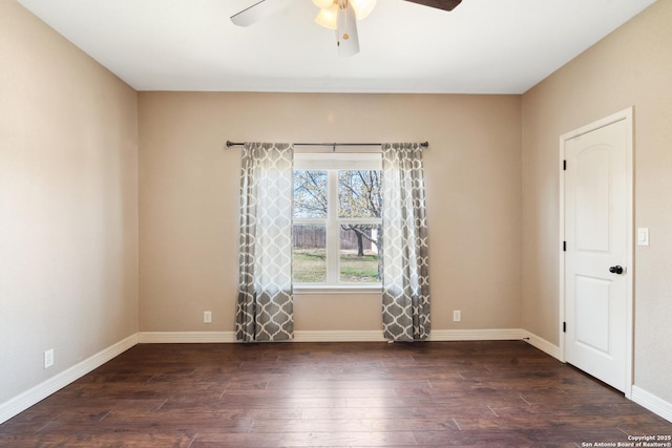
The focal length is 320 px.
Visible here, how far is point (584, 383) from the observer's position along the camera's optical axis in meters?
2.57

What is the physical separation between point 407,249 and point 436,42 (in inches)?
76.9

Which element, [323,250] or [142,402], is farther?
[323,250]

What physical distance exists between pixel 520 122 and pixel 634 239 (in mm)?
1818

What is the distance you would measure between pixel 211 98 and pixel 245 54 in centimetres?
95

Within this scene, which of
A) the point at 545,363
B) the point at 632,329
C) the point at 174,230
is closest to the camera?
the point at 632,329

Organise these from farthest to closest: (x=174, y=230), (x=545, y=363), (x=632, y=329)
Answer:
(x=174, y=230) > (x=545, y=363) > (x=632, y=329)

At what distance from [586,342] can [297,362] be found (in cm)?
253

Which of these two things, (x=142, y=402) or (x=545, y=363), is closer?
(x=142, y=402)

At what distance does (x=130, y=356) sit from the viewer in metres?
3.13

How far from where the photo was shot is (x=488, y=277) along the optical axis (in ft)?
11.8

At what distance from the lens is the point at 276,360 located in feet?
9.93

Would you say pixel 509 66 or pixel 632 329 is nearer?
pixel 632 329

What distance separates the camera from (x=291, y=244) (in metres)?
3.47

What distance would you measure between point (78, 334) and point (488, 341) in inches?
155

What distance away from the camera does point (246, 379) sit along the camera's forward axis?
2656 millimetres

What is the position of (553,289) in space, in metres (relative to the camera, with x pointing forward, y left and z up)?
(3.13, -2.13, -0.64)

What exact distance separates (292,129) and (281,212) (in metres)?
0.93

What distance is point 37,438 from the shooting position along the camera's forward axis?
6.29ft

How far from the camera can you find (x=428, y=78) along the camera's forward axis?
3215mm

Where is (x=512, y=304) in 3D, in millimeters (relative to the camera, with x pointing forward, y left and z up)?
(3594, -1987, -908)

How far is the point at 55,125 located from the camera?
2455 mm

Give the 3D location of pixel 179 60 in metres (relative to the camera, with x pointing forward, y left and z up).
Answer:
(2.86, 1.40, 1.46)
